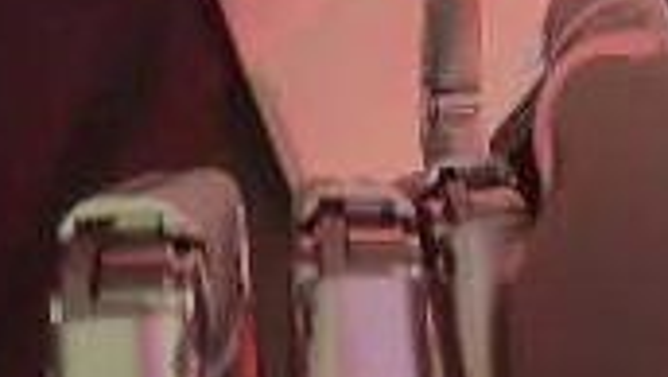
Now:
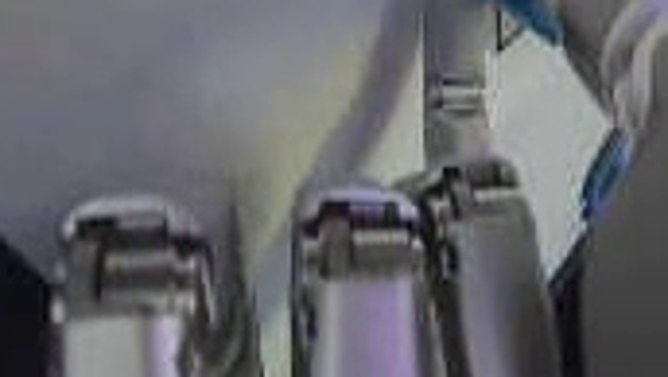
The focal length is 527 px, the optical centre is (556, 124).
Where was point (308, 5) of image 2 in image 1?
out of view
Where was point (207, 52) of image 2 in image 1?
out of view
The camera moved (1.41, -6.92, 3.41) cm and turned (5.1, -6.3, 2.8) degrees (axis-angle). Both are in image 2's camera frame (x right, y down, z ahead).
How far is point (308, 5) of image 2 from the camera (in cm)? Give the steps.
In image 1: out of view, so can't triangulate
Estimated depth ~ 10.6 cm
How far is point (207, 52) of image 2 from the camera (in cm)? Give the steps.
In image 1: out of view, so can't triangulate
Estimated depth ~ 8.9 cm
